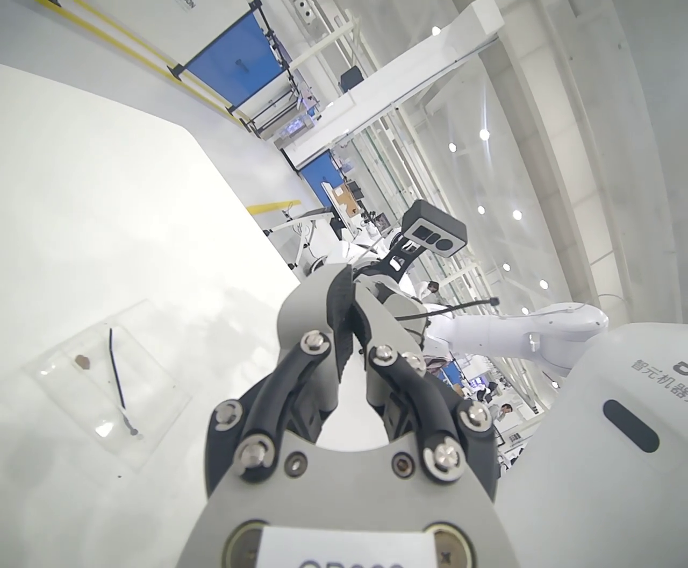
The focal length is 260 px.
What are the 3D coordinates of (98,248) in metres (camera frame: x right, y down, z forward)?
(-0.279, -0.040, 0.270)

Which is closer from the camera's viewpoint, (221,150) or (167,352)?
(167,352)

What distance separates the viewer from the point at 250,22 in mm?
2618

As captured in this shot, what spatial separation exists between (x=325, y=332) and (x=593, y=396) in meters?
0.396

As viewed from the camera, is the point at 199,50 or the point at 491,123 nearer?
the point at 199,50

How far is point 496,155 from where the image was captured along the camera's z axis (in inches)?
170.15

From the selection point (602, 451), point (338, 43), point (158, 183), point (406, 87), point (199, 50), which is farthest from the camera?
point (338, 43)

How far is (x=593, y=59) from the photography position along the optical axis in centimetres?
227.9

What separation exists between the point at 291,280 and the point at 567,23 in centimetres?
393.6

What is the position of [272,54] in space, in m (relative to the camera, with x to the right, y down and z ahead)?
(-1.042, -3.063, 3.264)

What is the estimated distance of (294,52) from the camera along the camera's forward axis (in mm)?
4234

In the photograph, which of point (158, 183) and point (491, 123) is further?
point (491, 123)

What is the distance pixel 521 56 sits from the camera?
2747 millimetres

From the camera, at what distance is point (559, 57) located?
2.595 m

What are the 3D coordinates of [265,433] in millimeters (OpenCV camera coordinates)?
(-22, 39, 65)

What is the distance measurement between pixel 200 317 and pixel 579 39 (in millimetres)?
4115

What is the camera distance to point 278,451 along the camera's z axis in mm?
62

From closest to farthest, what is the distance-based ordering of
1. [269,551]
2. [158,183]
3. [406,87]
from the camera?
[269,551] < [158,183] < [406,87]

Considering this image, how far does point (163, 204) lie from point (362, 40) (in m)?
5.751

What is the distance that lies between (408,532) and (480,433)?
0.032 meters

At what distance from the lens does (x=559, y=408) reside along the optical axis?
341mm

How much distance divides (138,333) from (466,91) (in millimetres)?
5441

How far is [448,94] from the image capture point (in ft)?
14.504
